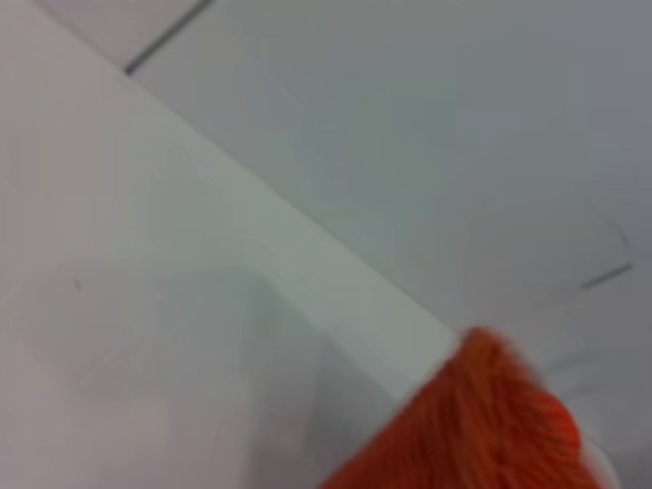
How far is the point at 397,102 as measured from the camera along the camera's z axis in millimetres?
353

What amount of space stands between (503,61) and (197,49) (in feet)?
0.536

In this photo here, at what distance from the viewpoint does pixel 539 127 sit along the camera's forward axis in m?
0.374

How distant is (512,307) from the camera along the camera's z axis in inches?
20.23

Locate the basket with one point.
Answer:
(480,428)

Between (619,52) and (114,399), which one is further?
(619,52)

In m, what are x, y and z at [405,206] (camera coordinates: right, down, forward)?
(0.058, -0.027, 0.416)

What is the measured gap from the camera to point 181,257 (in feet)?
0.957

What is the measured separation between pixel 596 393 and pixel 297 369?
44.9 centimetres

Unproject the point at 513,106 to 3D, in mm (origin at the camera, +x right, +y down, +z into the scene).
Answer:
(112, -81, 361)

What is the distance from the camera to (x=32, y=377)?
0.681ft

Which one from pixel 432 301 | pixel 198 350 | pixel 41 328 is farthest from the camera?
pixel 432 301

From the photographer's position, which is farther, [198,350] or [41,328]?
[198,350]

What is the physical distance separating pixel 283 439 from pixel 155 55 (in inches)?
7.95

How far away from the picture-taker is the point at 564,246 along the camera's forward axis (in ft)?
1.506

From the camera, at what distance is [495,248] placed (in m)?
0.455

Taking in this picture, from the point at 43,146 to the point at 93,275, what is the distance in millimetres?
60

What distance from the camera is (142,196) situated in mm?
291
